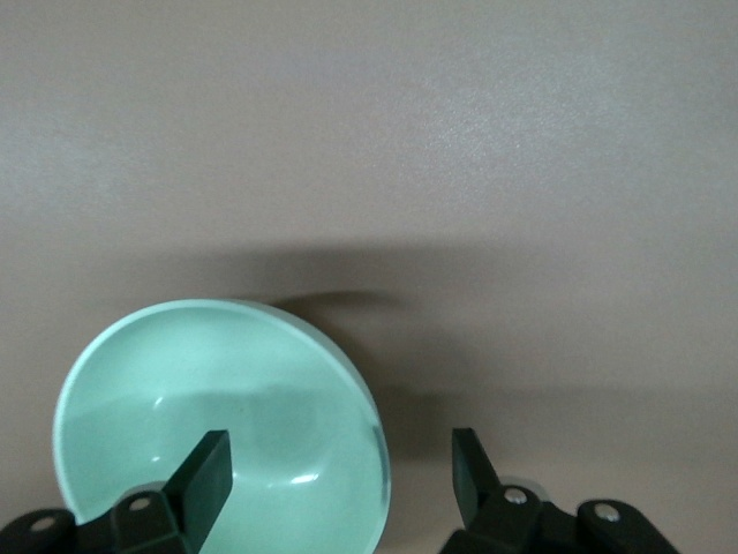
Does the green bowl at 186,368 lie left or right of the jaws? left
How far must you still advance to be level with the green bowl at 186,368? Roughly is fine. 5 cm
